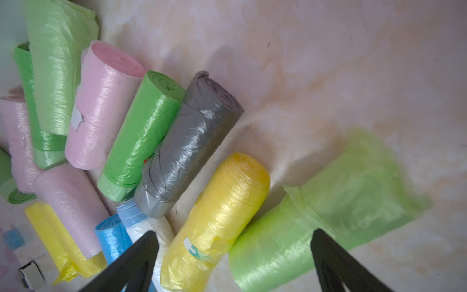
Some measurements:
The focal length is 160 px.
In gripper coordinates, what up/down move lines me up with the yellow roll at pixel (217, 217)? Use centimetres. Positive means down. 2.1
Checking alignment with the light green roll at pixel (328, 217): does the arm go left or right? right
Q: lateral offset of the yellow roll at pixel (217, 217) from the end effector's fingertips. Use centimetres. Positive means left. 1.3
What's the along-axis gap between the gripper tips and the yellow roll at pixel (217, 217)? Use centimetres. 3.4
